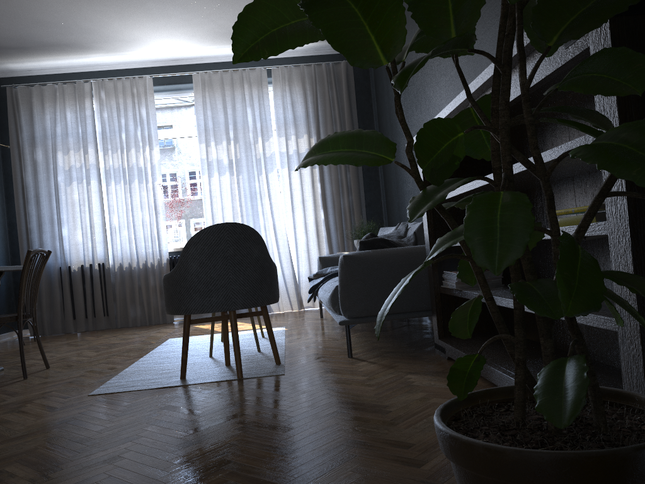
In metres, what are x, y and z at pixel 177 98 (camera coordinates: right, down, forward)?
(-1.73, -1.82, 6.67)

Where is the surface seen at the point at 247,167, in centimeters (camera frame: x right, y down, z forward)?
(-85, -94, 631)

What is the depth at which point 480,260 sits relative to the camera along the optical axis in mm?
761

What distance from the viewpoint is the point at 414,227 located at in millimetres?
3656

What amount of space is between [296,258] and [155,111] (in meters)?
2.30

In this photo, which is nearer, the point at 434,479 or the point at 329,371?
the point at 434,479

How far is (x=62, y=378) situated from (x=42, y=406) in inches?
29.4

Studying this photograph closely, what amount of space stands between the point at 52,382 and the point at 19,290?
26.4 inches

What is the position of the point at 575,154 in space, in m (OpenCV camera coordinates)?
(0.32, -0.12, 0.72)

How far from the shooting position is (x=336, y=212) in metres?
6.36

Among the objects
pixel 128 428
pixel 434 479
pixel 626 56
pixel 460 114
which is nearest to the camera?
pixel 626 56

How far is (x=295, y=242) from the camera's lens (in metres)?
6.32

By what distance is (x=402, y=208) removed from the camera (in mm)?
5540

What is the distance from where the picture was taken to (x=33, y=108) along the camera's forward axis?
6217mm

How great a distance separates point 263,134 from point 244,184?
1.98 feet

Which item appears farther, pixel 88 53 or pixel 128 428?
pixel 88 53

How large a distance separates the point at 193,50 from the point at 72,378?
4126 mm

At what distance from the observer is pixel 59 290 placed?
619 cm

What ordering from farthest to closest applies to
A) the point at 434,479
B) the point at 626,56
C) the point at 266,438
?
the point at 266,438 → the point at 434,479 → the point at 626,56

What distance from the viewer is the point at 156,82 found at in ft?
21.2

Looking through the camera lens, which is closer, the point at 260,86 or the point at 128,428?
the point at 128,428

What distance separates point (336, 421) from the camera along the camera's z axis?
2.00m

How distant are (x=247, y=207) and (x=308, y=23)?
526 centimetres
